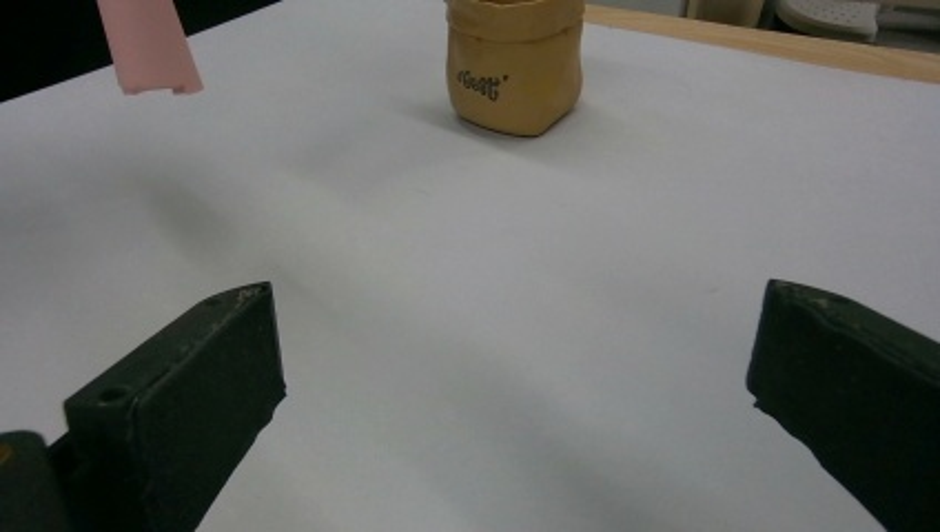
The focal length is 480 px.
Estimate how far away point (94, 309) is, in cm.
23.4
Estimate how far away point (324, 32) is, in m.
0.487
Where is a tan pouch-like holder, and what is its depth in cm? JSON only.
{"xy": [513, 38], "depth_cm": 25.2}
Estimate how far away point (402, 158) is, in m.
0.295
